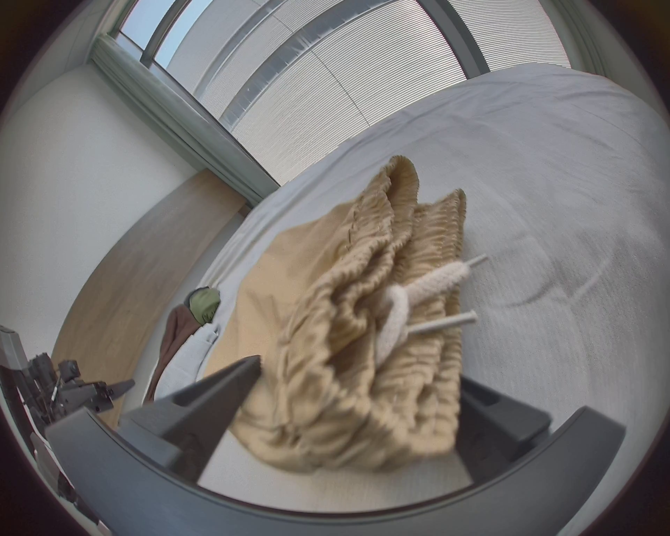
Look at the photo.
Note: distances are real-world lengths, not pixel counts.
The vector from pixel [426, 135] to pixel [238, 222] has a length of 119.1 centimetres.
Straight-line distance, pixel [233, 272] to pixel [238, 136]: 103.0 centimetres.
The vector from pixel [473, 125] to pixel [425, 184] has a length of 17.0 centimetres.
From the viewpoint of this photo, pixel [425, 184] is 17.2 centimetres away.
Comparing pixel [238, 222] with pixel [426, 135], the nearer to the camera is pixel [426, 135].
